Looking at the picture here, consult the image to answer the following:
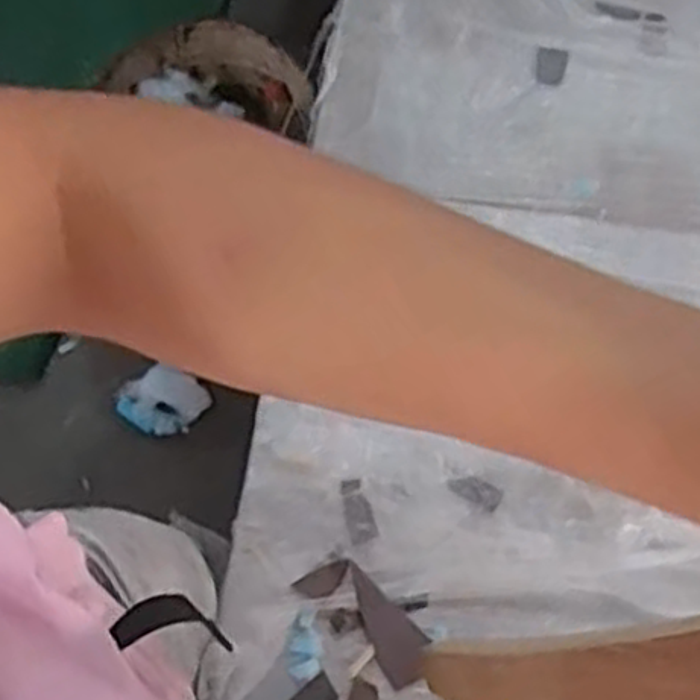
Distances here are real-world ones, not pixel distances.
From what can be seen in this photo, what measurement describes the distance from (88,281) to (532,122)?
27.39 inches

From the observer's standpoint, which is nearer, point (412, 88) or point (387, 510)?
point (387, 510)

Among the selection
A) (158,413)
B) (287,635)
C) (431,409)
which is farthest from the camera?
(158,413)

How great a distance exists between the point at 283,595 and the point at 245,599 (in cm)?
2.9

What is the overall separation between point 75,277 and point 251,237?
0.163ft

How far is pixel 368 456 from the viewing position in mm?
812

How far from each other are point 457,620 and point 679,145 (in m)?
0.462

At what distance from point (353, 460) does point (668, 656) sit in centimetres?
49.2

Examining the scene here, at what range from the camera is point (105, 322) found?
0.286 meters

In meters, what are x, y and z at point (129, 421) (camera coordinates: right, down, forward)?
(-0.308, 0.099, 1.455)

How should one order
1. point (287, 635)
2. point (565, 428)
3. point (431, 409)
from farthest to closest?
point (287, 635) → point (431, 409) → point (565, 428)

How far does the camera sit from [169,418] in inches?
57.47

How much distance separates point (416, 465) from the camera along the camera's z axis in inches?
31.70

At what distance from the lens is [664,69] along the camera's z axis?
91.2cm

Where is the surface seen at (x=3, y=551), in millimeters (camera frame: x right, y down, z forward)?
(-148, 86, 451)

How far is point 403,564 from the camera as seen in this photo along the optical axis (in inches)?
30.86

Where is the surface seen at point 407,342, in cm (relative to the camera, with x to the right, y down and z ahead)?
(1.5, -0.2, 25.0)

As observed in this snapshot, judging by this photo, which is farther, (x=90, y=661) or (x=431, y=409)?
(x=90, y=661)

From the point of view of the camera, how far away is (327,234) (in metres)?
0.258

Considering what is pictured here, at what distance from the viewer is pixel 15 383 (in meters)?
1.480

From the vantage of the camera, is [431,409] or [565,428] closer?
[565,428]

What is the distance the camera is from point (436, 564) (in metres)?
0.774

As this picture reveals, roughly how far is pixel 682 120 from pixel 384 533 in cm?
46.0
